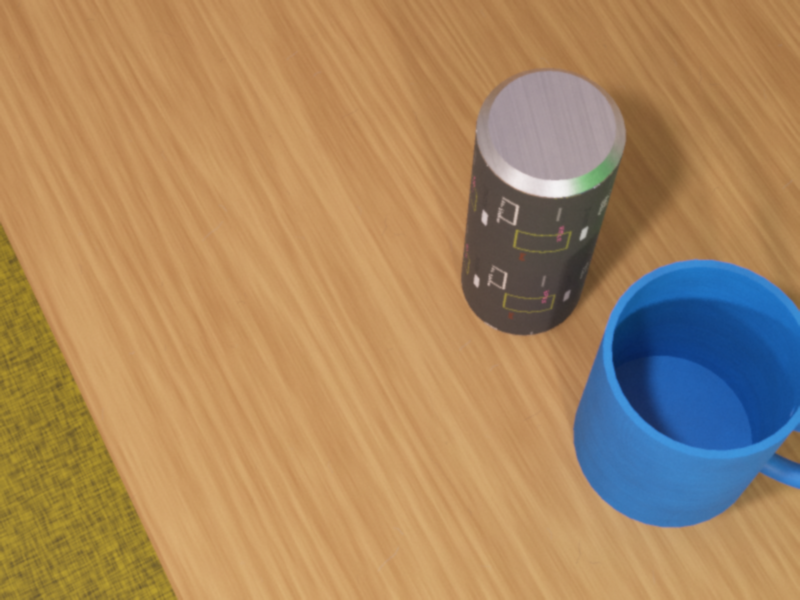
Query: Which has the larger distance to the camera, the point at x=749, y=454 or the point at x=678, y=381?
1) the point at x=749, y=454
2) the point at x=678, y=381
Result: 2
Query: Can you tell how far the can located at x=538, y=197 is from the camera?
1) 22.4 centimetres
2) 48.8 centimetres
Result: 2
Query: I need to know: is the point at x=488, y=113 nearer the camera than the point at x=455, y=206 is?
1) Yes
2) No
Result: 1
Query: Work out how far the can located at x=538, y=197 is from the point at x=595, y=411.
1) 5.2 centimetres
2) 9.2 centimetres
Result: 2
